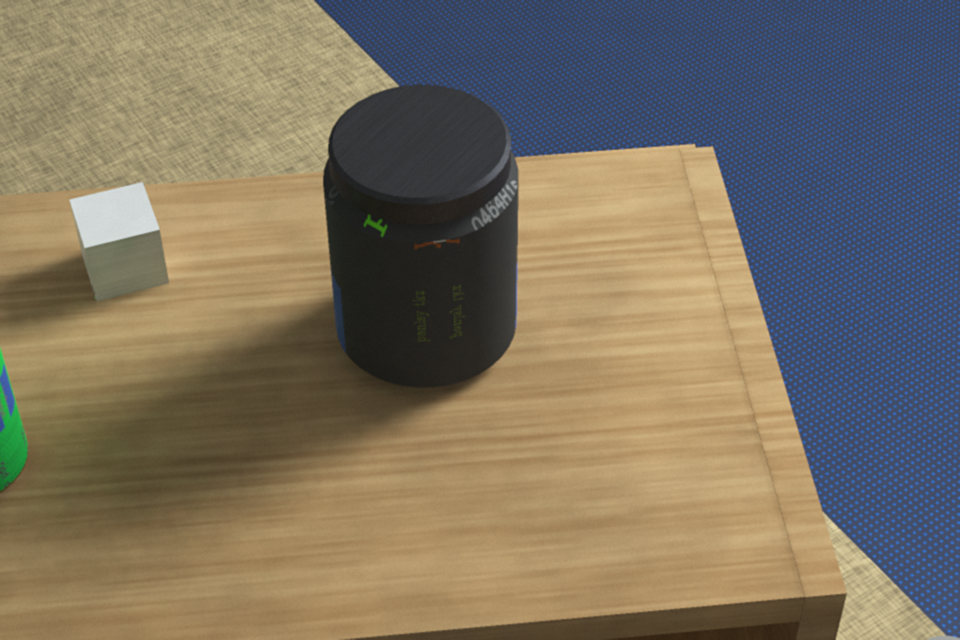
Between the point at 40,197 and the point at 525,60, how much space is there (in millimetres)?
1947

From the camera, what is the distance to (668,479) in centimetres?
77.8

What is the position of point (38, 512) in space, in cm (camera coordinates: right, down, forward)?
(-18.7, 8.2, 76.8)

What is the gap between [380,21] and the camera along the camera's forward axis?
9.421ft

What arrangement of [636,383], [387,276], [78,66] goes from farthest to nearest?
[78,66] → [636,383] → [387,276]

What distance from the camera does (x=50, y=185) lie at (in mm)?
1370

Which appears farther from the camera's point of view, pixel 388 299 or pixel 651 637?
pixel 651 637

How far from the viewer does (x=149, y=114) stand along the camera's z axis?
142.8cm

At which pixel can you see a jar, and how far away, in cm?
[422,234], 74.4 cm

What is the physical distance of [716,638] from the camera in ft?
3.066

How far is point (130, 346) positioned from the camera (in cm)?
83.4

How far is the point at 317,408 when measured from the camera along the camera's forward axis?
2.649 ft

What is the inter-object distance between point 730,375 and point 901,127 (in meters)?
1.959

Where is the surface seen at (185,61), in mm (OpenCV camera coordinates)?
(-240, -211, 1475)

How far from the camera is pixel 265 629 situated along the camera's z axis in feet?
2.382

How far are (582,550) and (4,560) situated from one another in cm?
24.0

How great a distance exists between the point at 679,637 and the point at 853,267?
4.944ft

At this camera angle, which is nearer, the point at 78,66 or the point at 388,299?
the point at 388,299
